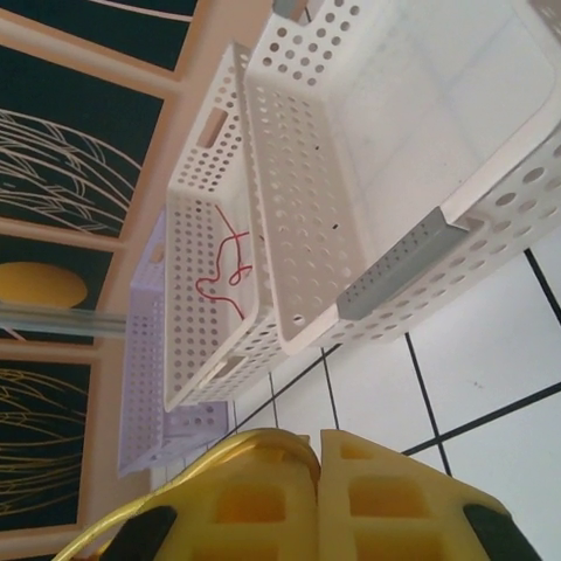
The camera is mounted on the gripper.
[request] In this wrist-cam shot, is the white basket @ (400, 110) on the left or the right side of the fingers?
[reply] right
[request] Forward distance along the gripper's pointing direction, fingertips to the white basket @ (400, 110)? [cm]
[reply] 30.2 cm
